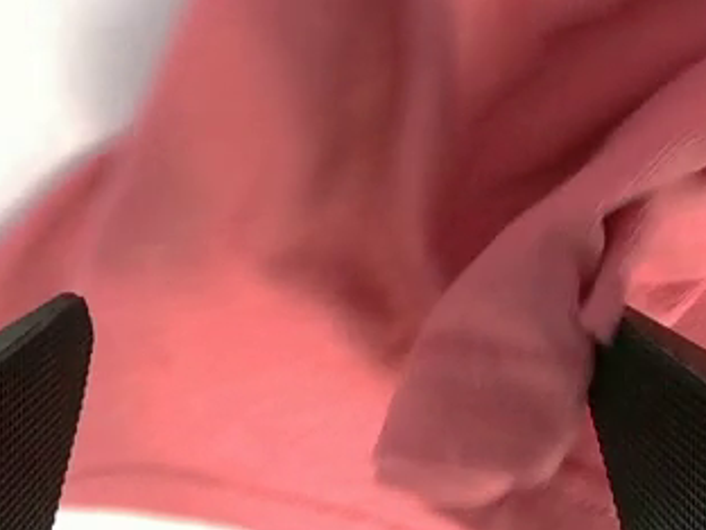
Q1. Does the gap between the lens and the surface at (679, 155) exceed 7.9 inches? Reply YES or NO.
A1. NO

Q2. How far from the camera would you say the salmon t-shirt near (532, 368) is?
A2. roughly 5.2 inches

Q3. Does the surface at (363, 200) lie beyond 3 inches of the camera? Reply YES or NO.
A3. YES

